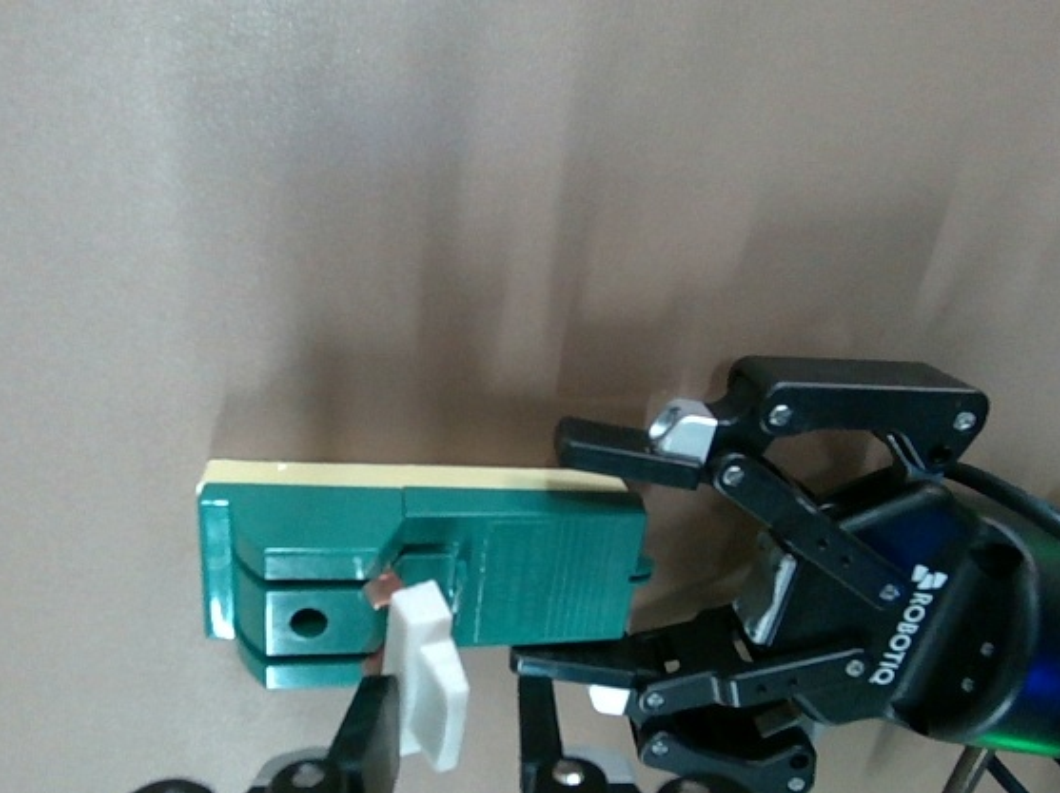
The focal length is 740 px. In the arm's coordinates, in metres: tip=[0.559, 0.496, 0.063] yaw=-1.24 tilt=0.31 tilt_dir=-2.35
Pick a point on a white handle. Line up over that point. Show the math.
White handle: at (427, 672)
Going straight down, the gripper lands at: (455, 727)
Error right in the image ~ -0.006 m
Error up in the image ~ 0.020 m
Image right, in the arm's axes = (cos(yaw), sin(yaw)) = (cos(-1.24), sin(-1.24)) = (0.325, -0.946)
Image up, in the arm's axes = (-sin(yaw), cos(yaw)) = (0.946, 0.325)
Move = error right * image right + error up * image up = -0.006 * (0.325, -0.946) + 0.020 * (0.946, 0.325) = (0.017, 0.012) m
New position = tip + move = (0.559, 0.496) + (0.017, 0.012) = (0.576, 0.508) m
Length of the move = sqrt(0.017**2 + 0.012**2) = 0.021 m
Lined up to begin with (within 0.02 m)? 0.021 >= 0.02, so no
